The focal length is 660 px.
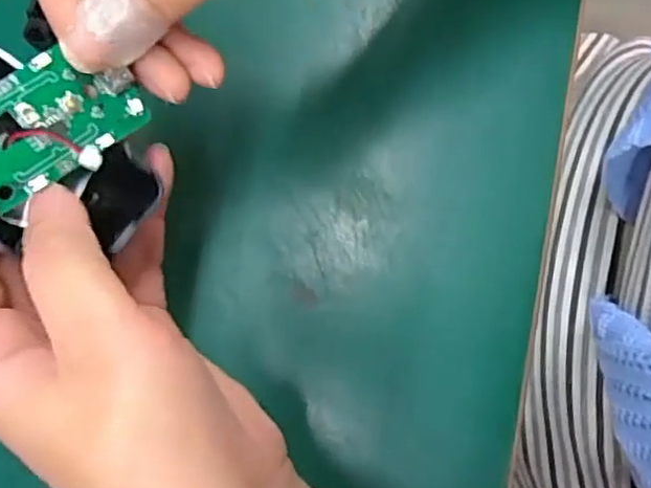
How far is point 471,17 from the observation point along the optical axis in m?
0.33

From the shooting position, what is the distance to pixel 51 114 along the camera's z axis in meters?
0.19

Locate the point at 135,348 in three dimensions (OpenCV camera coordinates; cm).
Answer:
(-4.6, 2.5, 16.4)

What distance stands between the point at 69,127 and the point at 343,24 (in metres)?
0.18

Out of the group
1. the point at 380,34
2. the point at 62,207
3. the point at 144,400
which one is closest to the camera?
the point at 144,400

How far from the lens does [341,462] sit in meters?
0.29

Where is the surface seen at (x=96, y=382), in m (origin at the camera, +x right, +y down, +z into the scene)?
(-0.053, 0.032, 0.158)

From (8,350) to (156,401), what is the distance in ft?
0.16

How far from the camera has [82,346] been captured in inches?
6.33

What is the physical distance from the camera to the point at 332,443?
0.29 meters

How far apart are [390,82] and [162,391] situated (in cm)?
23.2

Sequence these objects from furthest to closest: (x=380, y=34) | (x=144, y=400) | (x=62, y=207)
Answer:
(x=380, y=34), (x=62, y=207), (x=144, y=400)

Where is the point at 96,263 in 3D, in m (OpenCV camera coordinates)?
(-0.059, 0.005, 0.172)

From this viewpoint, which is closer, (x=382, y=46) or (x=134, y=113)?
(x=134, y=113)

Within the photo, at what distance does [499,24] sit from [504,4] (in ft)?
0.03

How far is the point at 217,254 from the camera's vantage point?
11.63 inches

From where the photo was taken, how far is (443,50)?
1.114 ft

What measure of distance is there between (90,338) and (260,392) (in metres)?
0.15

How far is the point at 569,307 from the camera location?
34.1cm

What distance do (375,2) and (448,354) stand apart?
0.588ft

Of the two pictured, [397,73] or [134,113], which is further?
[397,73]

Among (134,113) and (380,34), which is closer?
(134,113)

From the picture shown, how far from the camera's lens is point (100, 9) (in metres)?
0.18
